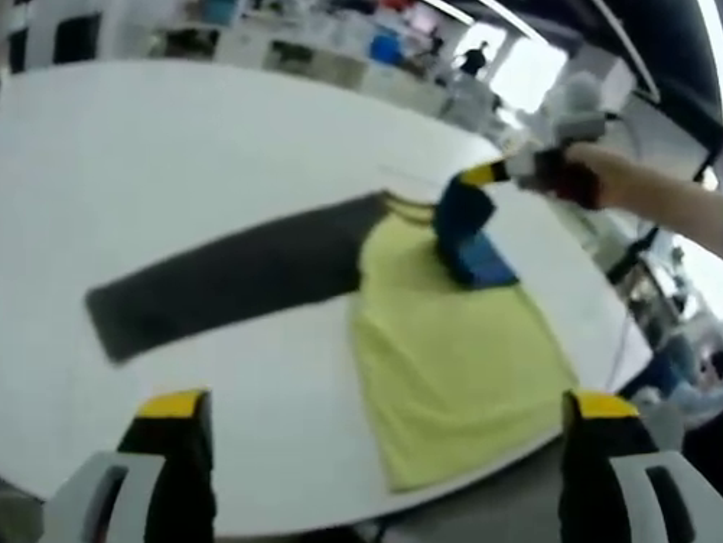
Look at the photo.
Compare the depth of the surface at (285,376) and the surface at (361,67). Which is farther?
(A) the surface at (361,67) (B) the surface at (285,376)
(A) the surface at (361,67)
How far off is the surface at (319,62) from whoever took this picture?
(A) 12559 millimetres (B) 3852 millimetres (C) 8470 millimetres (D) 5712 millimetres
(B) 3852 millimetres
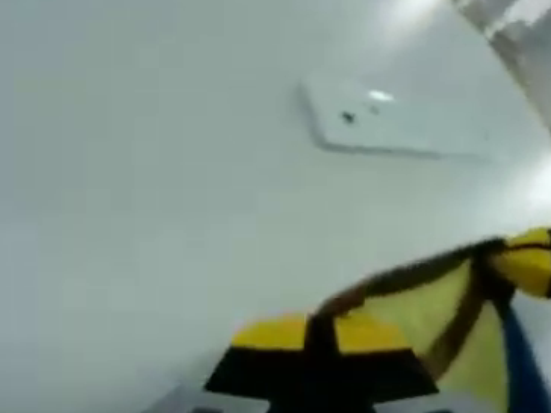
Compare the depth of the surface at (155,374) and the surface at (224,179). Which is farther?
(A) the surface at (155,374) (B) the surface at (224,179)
(B) the surface at (224,179)
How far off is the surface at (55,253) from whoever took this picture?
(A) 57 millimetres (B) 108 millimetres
(B) 108 millimetres
